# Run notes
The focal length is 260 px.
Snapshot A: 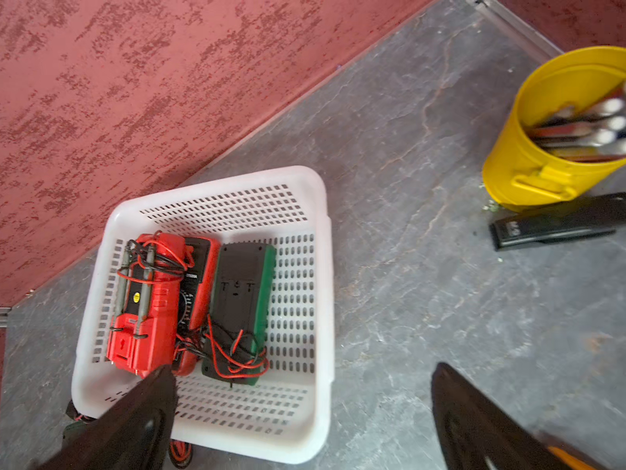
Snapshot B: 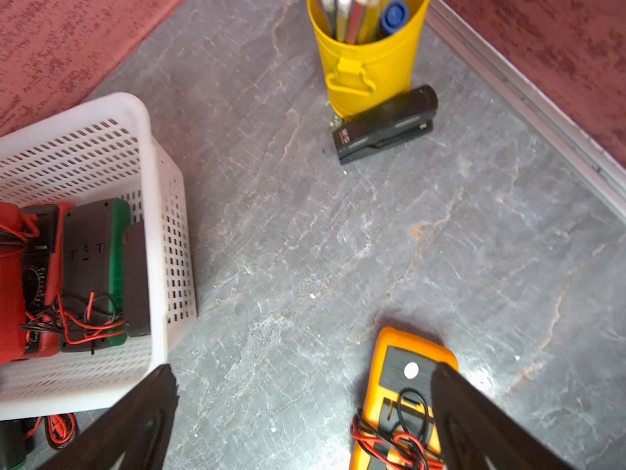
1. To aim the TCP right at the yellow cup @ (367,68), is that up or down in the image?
up
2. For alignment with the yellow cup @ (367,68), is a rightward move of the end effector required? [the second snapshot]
yes
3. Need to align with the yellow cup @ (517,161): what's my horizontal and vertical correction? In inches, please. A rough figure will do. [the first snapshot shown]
8 inches to the right / 1 inch up
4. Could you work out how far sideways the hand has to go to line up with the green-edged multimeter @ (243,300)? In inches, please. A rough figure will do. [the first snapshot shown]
3 inches to the left
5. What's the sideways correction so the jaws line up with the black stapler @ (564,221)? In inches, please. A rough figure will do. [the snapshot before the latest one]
10 inches to the right
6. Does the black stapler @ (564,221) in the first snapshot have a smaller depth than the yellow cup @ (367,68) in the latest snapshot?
no
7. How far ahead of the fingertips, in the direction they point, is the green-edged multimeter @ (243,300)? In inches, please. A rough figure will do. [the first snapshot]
8 inches
